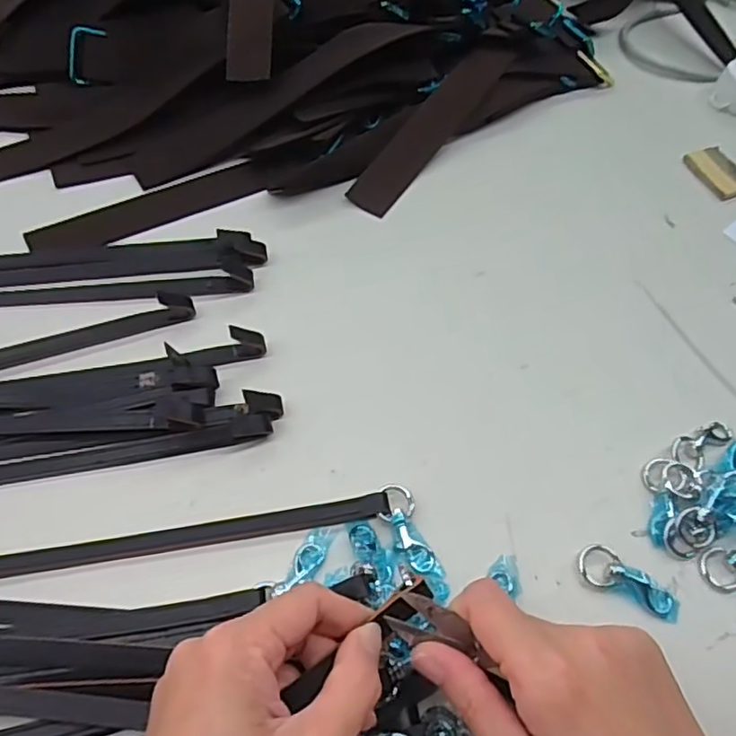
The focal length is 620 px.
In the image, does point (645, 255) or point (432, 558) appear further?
point (645, 255)

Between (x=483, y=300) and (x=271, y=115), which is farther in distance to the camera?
(x=271, y=115)

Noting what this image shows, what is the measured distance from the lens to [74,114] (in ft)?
1.662

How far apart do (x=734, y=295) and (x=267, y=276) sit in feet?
1.126

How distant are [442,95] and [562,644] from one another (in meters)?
0.438

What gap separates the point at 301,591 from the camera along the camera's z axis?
25.6 cm

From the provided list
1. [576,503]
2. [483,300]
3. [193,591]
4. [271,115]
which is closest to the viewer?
[193,591]

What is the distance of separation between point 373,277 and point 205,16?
0.266m

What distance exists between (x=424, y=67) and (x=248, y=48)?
0.495 feet

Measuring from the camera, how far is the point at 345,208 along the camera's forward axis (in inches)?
18.89

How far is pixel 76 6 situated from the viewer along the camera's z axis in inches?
20.60

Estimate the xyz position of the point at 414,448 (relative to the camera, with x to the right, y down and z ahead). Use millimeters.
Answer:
(28, 49, 374)

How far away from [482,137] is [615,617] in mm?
402

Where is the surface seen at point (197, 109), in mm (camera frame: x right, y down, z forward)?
(-137, -208, 494)

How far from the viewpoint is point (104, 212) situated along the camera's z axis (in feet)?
1.532

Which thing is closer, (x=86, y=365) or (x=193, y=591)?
(x=193, y=591)

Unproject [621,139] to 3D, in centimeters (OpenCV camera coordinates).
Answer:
(23.1, -20.8, 56.2)

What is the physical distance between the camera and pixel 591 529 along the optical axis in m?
0.348

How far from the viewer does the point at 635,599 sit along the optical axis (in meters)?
0.326

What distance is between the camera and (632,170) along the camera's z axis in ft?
1.764

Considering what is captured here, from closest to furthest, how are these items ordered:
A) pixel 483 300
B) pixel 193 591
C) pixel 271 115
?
pixel 193 591
pixel 483 300
pixel 271 115

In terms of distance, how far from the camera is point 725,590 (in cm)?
33.3

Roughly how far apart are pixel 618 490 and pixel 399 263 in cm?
21.6
